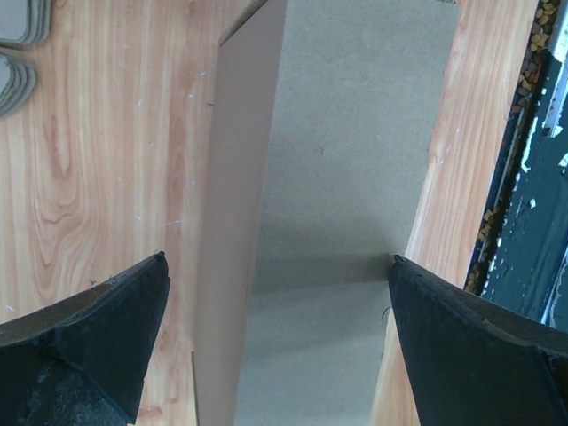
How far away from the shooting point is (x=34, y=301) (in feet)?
1.116

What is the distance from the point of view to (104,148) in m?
0.309

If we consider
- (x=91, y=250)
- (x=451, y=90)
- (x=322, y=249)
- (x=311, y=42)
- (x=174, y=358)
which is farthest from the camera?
(x=174, y=358)

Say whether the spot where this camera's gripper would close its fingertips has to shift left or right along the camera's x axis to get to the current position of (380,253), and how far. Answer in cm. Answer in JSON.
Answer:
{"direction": "right", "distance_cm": 3.8}

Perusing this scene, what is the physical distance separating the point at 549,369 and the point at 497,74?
1.003ft

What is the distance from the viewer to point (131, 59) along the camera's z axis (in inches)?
11.54

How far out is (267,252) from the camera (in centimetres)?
13.5

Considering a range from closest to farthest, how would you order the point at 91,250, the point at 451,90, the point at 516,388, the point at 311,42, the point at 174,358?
the point at 516,388, the point at 311,42, the point at 451,90, the point at 91,250, the point at 174,358

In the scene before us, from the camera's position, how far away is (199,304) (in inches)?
12.30

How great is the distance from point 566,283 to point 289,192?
0.343 metres

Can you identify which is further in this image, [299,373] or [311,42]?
[299,373]

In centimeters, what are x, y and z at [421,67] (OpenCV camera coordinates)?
(4.6, -4.9, 13.0)

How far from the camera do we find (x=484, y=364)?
80mm

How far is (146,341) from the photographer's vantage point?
0.122m

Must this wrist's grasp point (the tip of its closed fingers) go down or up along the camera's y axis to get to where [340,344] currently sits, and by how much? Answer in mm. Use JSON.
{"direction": "down", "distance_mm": 33}

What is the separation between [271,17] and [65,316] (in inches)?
4.40

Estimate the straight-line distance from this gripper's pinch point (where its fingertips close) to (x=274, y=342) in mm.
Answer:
30

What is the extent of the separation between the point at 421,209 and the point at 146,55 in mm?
255

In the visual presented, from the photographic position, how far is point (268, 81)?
0.427 ft

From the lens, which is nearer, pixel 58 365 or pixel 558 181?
pixel 58 365

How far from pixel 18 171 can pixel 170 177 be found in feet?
0.411

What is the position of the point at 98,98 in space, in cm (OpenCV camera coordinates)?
(-14.5, -9.0, 29.9)

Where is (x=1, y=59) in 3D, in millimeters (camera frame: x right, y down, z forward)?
(-198, -108, 265)

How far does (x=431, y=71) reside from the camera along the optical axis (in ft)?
0.430

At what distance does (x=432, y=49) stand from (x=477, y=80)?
0.210 m

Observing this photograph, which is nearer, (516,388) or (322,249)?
(516,388)

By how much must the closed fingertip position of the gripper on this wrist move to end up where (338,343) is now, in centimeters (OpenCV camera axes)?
(2.4, 3.3, 0.1)
